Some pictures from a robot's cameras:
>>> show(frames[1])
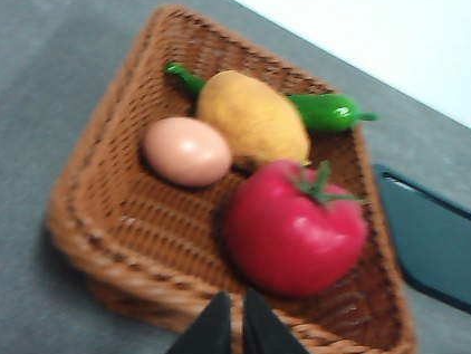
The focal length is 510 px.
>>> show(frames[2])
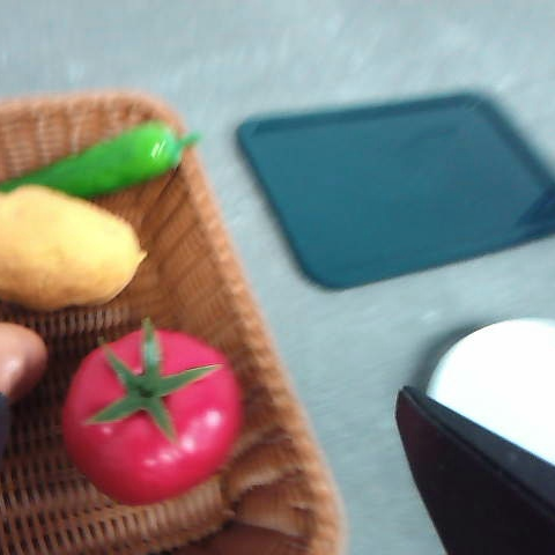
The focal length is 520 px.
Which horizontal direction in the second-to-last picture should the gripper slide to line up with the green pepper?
Right
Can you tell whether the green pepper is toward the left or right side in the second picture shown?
Left
